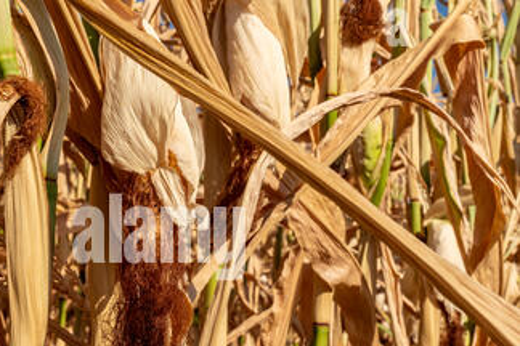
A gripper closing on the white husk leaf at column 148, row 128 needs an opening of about eight centimetres.
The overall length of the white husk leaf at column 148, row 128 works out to eighteen centimetres.
